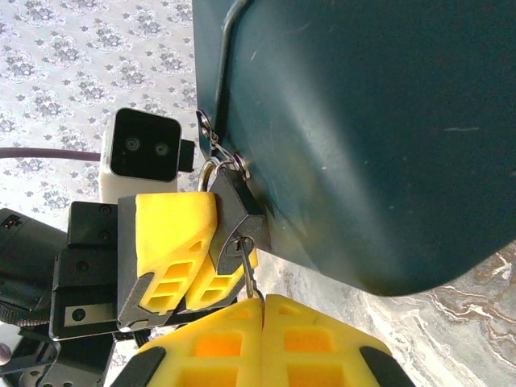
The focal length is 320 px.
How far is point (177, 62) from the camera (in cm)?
68.2
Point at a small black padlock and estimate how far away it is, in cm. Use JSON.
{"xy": [240, 217], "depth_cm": 10.9}
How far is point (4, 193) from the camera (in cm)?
59.7
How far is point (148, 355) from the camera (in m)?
0.061
